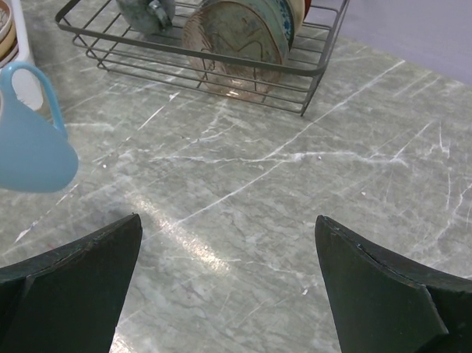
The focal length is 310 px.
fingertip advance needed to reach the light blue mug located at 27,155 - 0.11 metres
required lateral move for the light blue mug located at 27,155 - Left
